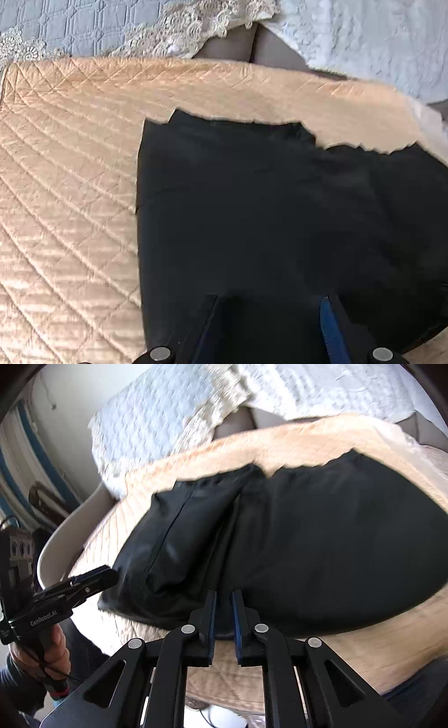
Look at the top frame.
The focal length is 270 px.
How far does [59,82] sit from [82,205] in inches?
12.78

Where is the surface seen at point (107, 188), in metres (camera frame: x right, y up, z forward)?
(-0.106, -0.002, 0.235)

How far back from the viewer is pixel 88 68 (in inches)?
16.47

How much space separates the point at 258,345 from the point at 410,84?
0.78m

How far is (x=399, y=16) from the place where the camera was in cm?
51.3

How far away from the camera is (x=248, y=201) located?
7.41 inches

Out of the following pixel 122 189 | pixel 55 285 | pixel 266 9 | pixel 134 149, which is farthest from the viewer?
pixel 266 9

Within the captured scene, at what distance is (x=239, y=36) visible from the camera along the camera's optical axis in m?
0.52

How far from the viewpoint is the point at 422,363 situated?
4.65 inches

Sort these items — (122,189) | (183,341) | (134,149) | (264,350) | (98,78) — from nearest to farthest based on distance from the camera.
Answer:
(183,341)
(264,350)
(122,189)
(134,149)
(98,78)

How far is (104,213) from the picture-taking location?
0.21 meters

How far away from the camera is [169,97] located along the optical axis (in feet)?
1.39

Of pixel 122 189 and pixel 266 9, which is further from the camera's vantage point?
pixel 266 9

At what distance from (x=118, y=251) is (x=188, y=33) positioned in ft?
1.41

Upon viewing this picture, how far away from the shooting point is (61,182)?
238 millimetres

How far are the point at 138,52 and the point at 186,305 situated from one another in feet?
1.55

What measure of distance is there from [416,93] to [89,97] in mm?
796

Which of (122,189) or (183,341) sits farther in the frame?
(122,189)

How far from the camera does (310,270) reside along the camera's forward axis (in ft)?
0.49

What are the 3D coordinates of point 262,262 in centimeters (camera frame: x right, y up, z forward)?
(2.1, -4.5, 15.1)

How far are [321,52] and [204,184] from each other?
50.3 centimetres

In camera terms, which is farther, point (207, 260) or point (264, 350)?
point (207, 260)

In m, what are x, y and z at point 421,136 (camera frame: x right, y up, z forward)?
(0.386, 0.111, 0.444)
